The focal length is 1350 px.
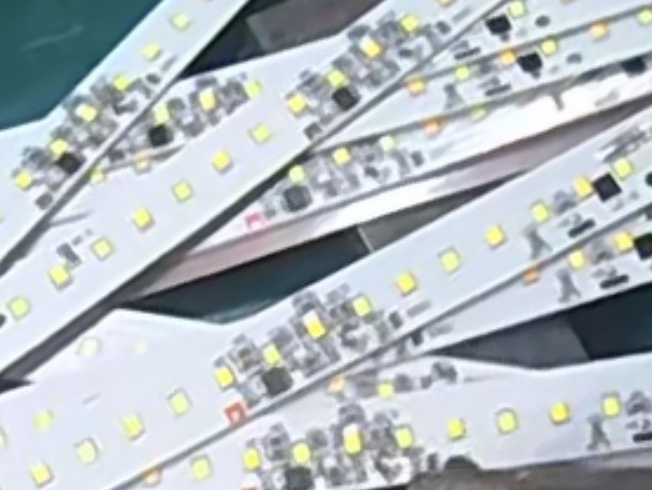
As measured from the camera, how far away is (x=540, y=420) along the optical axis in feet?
0.852

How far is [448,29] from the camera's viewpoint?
0.936 feet

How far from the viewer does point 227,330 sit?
26.8 cm

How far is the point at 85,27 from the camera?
30.8 centimetres

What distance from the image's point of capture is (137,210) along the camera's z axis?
27.4 centimetres

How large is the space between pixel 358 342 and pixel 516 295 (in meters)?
0.033

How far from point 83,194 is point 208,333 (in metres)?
0.041

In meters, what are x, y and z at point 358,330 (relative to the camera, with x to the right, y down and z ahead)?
(0.006, 0.017, 0.266)

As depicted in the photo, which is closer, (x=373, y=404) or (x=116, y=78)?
(x=373, y=404)

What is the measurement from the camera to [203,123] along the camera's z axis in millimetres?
285

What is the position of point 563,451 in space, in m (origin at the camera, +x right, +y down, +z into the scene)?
(0.045, 0.039, 0.258)

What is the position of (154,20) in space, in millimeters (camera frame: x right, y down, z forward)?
(-38, -50, 299)

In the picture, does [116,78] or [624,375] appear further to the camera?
[116,78]

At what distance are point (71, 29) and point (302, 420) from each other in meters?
0.108

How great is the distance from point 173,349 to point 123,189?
0.117ft

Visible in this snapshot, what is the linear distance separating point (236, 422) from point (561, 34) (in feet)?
0.346

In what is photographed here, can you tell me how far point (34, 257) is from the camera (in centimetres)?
27.3

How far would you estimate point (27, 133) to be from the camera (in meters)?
0.289

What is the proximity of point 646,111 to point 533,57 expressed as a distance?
0.027m

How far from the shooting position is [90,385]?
268 mm

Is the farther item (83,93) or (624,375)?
(83,93)
